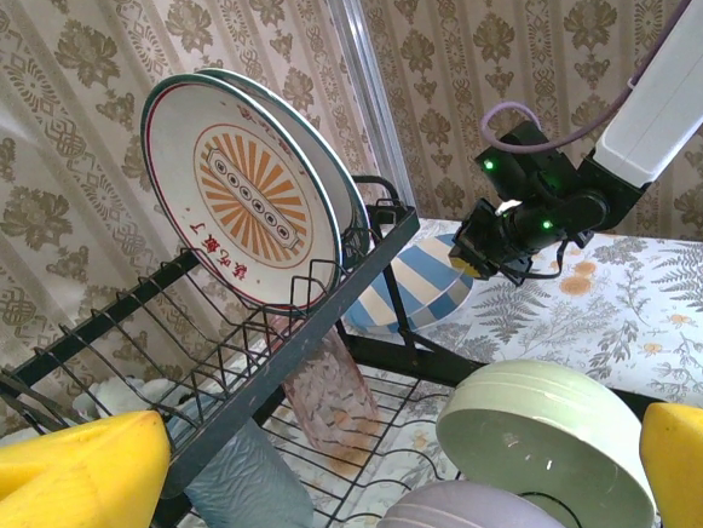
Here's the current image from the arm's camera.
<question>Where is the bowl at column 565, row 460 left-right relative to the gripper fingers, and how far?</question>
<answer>Right 13.0 centimetres</answer>
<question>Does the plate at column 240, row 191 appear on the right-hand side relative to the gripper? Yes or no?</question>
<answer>No</answer>
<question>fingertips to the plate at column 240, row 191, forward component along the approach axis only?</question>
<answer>Roughly 28.8 centimetres</answer>
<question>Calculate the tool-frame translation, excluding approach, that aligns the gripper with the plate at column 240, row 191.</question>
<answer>Left 12.2 centimetres, down 4.3 centimetres</answer>
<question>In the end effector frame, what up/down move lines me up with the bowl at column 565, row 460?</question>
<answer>Down 22.1 centimetres</answer>
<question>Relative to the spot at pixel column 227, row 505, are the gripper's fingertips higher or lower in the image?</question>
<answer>Higher</answer>
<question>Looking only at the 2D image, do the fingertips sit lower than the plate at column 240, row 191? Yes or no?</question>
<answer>Yes</answer>
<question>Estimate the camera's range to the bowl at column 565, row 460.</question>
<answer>Roughly 35.5 centimetres</answer>
